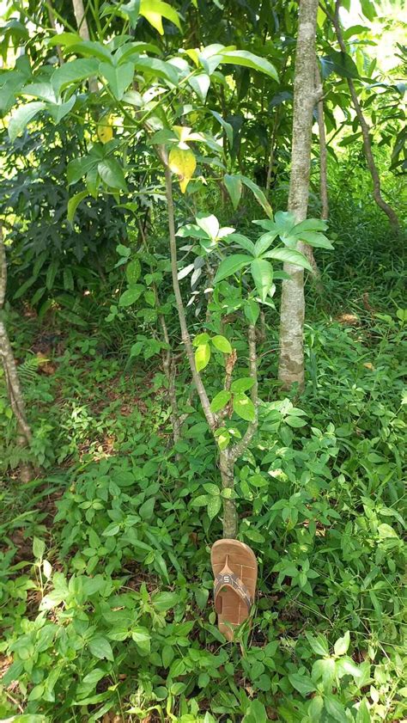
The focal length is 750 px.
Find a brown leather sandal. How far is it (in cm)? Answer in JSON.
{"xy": [233, 583], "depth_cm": 211.8}
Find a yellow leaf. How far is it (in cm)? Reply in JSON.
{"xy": [182, 165], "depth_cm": 174.1}
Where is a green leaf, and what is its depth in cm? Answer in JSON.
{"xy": [249, 61], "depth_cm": 172.1}
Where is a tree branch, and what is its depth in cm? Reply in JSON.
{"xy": [179, 299], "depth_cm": 216.9}
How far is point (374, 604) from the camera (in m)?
2.188
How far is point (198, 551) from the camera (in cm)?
240.0
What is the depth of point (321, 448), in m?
2.400
